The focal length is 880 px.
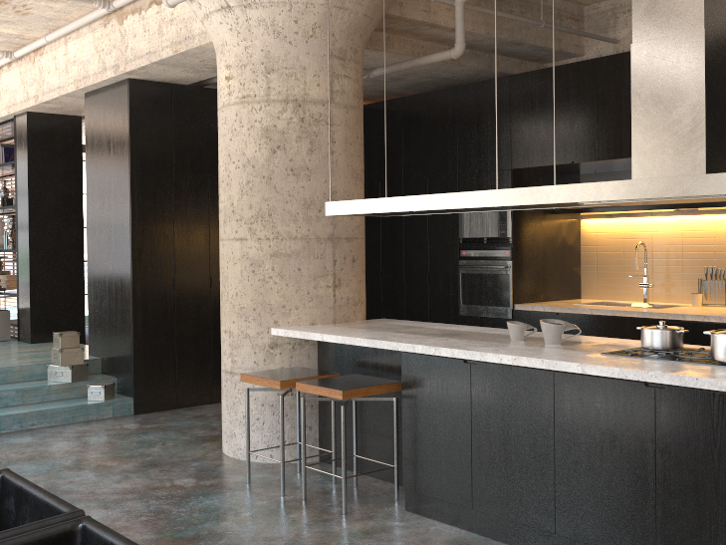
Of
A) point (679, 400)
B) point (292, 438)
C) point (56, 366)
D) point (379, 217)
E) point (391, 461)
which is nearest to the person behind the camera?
point (679, 400)

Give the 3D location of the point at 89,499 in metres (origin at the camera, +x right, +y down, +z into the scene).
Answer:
(-1.63, 1.36, 5.38)

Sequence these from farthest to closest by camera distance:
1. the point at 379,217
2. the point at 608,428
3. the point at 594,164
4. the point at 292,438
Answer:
the point at 379,217, the point at 594,164, the point at 292,438, the point at 608,428

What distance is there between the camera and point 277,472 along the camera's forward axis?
5.91 m

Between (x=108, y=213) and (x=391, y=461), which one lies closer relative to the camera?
(x=391, y=461)

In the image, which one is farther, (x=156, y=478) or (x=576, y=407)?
(x=156, y=478)

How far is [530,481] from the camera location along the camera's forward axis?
14.0 feet

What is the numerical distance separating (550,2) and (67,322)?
248 inches

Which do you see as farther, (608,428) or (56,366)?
(56,366)

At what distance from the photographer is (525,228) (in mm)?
8041

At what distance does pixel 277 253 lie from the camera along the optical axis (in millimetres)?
6118

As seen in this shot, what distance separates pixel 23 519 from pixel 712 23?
3.38 metres

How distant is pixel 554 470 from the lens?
415cm

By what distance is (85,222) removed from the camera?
658 inches

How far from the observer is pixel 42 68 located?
9.22m

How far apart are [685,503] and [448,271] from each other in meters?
5.07

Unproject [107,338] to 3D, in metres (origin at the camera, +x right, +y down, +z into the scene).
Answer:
(-2.41, 0.62, 8.45)

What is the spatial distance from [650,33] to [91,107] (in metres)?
6.08

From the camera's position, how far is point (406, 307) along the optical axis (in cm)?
907

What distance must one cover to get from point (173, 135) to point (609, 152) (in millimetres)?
3941

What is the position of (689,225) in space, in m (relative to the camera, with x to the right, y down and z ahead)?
(2.87, -0.41, 7.65)

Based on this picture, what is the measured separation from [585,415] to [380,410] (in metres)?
1.90

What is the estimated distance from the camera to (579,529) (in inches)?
159
